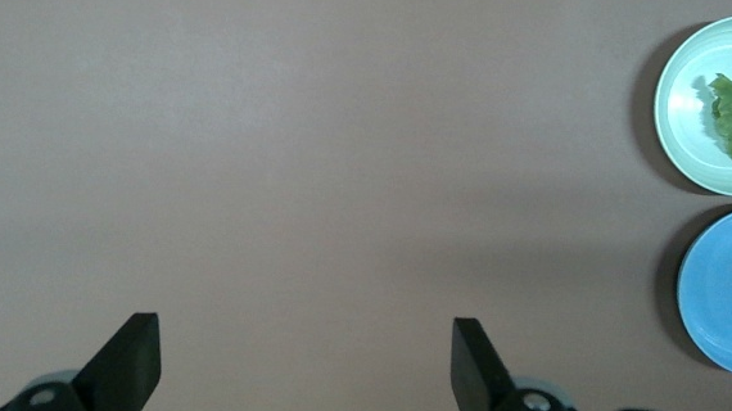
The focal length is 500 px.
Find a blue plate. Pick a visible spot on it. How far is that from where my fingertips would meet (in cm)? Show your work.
Where the fingertips would meet: at (306, 341), depth ≈ 16.4 cm
Blue plate: at (712, 272), depth ≈ 55.4 cm
Forward = object depth - fingertip depth = 55.4 - 16.4 = 39.0 cm
Right of the fingertips ≈ 43.0 cm
Down from the fingertips ≈ 7.2 cm
Straight-line distance = sqrt(forward^2 + right^2 + down^2) = sqrt(39.0^2 + 43.0^2 + 7.2^2) = 58.5 cm
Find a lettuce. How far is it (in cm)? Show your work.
Pixel: (726, 103)
Edges: (726, 77), (726, 153)
Apparent span = 153 - 77 = 76 px
Actual span ≈ 8.4 cm
Distance = focal length * actual span / apparent span = 500 * 8.4 / 76 = 55.3 cm
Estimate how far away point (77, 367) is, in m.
0.59
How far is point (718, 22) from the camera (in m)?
0.53
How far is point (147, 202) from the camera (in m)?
0.58
